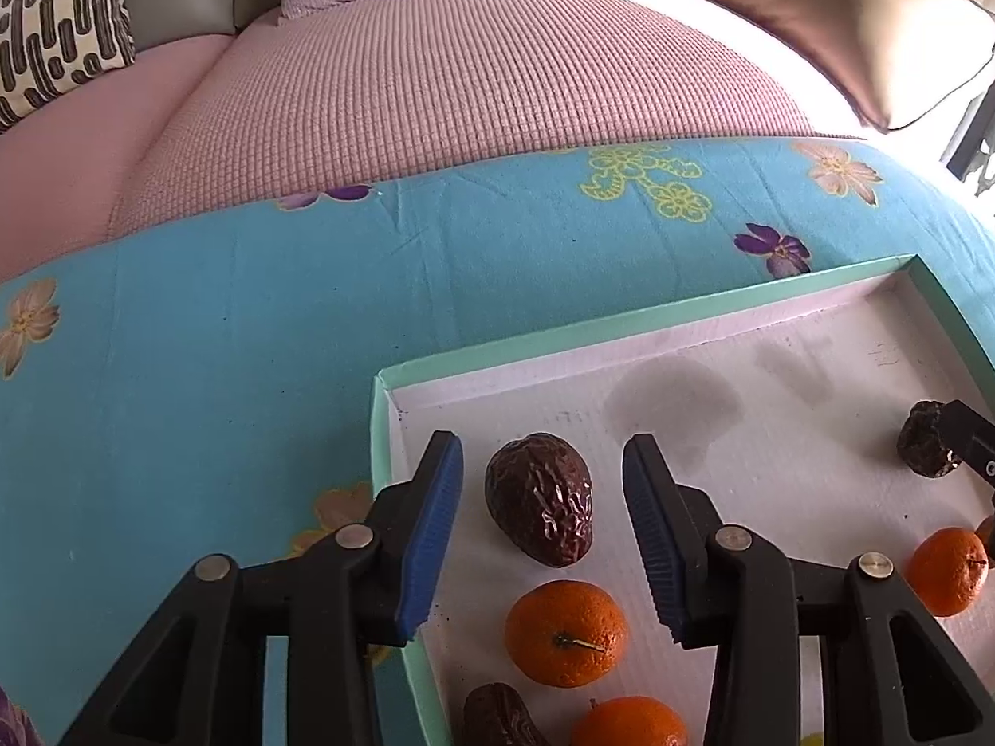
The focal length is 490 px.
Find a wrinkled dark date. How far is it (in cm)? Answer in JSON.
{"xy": [540, 500], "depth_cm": 14.3}
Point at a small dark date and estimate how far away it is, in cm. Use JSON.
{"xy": [921, 440], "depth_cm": 15.9}
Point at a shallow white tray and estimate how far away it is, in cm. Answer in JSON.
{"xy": [769, 296], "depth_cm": 20.3}
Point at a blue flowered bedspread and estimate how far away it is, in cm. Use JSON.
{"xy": [171, 352], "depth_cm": 19.5}
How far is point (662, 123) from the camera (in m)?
0.353
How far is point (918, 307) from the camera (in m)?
0.222
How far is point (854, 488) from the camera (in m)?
0.170
